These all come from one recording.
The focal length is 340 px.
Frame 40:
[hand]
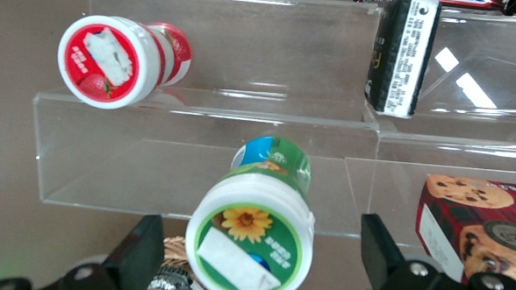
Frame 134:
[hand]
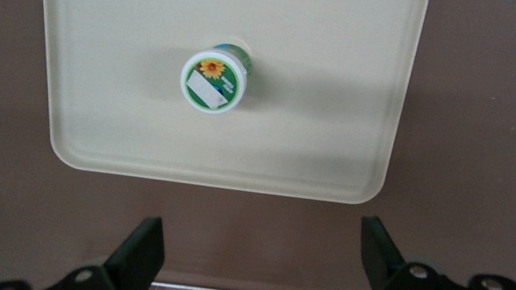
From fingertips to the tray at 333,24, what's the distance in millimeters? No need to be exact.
Approx. 248 mm.
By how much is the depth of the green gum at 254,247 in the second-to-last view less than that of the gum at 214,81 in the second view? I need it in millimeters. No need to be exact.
144 mm.
